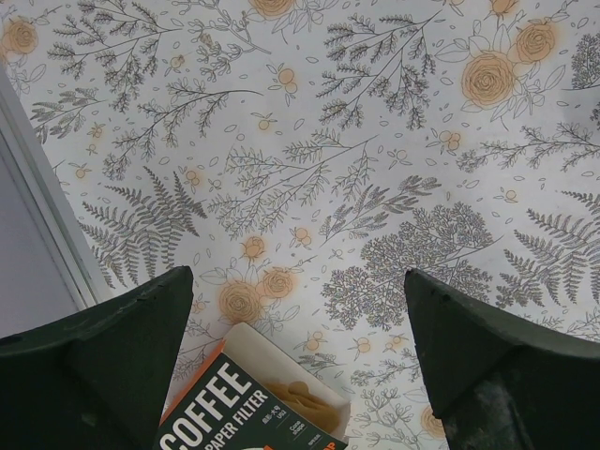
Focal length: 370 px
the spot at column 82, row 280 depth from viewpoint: 38 cm.
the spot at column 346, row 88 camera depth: 29 cm.
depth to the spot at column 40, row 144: 33 cm.
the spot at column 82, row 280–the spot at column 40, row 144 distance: 14 cm.
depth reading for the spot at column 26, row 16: 31 cm.
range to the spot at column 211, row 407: 30 cm.
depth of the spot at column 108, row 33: 30 cm.
